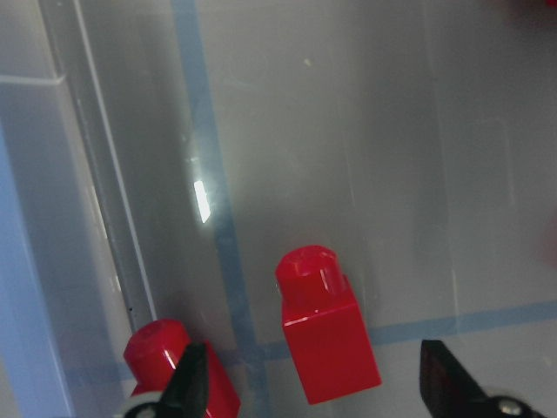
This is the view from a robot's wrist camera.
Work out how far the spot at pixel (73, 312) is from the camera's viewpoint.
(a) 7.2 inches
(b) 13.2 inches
a

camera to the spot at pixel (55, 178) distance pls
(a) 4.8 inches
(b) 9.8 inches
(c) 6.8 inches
c

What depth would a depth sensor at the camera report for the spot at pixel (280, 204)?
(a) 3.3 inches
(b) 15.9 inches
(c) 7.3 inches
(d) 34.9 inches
c

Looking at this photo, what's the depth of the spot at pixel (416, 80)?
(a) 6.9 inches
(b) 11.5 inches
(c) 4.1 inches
a

